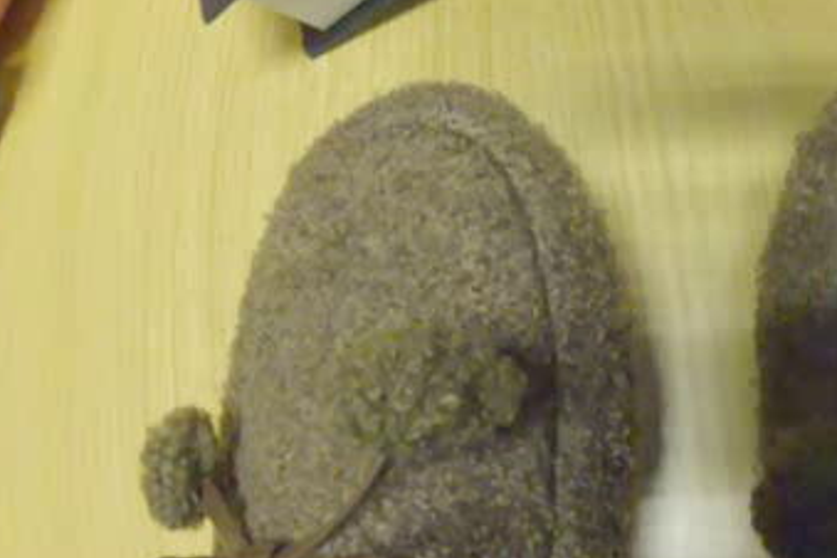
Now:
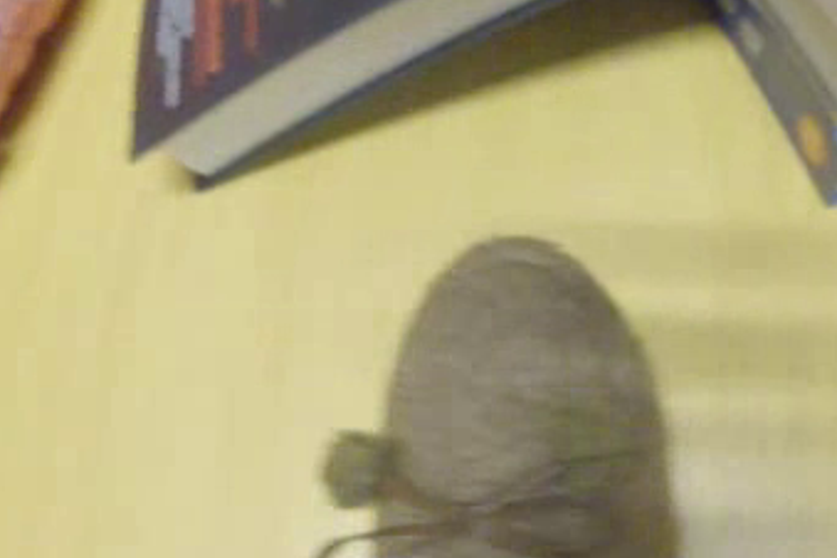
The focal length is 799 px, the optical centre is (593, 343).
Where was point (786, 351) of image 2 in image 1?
out of view
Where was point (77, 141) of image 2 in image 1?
[116, 22]
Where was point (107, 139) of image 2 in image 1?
[161, 5]
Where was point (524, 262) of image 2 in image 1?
out of view
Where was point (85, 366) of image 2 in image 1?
[184, 337]
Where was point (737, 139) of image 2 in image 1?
out of view
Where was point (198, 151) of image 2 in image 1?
out of view
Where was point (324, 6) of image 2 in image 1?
out of view
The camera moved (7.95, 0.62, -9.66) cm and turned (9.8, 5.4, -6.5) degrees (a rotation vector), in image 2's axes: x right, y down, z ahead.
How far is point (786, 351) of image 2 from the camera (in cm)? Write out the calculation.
In image 1: out of view, so can't triangulate
Depth by eye ~ 27.3 cm
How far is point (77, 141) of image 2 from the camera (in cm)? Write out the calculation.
In image 1: (116, 22)
Lens distortion: too large to triangulate
Depth by eye ~ 32.5 cm
